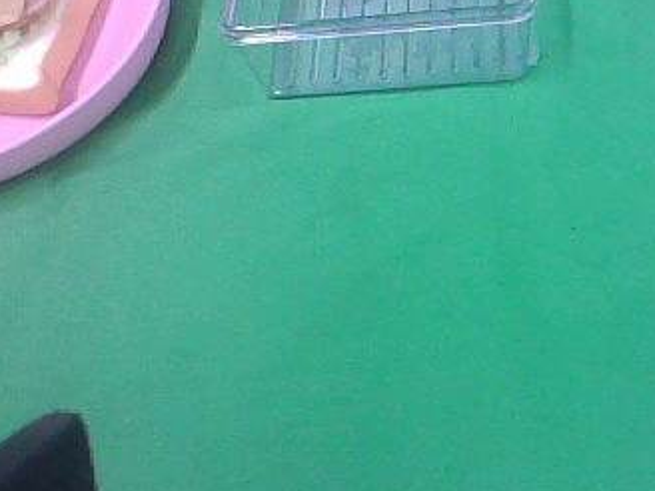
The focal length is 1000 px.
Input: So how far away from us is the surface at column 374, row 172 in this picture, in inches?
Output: approx. 16 inches
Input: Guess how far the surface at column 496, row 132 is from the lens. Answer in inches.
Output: approx. 16 inches
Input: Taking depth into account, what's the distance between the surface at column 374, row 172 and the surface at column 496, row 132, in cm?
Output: approx. 5 centimeters
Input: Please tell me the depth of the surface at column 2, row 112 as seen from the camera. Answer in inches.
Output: approx. 18 inches
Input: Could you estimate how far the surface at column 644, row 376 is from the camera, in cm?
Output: approx. 34 centimeters
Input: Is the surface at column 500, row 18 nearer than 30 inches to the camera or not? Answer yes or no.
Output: yes
